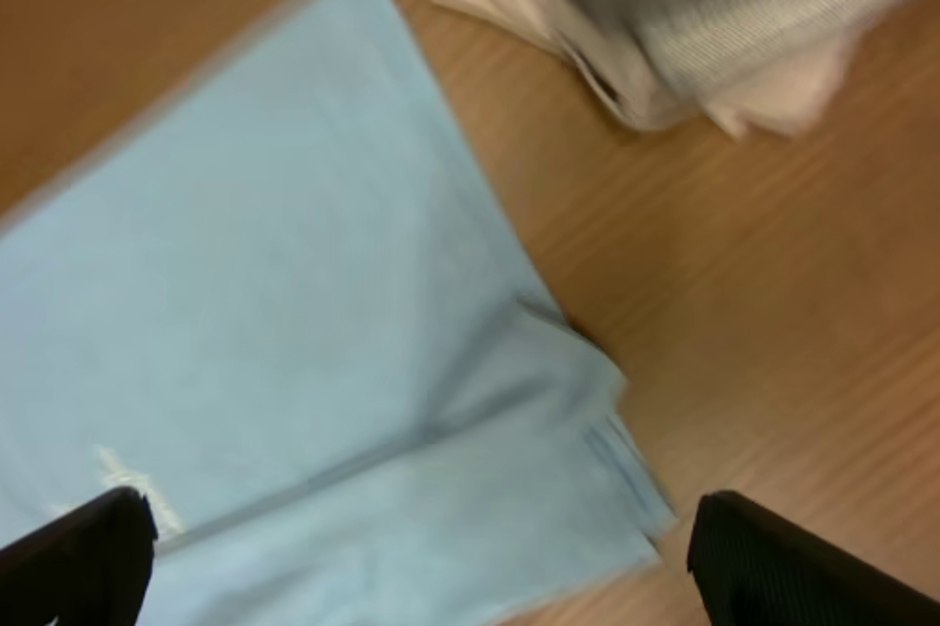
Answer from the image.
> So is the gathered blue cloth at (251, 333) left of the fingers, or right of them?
left
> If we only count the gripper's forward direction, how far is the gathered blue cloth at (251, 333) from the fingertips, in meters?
0.217
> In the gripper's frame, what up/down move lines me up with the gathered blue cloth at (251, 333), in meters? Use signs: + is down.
0.081
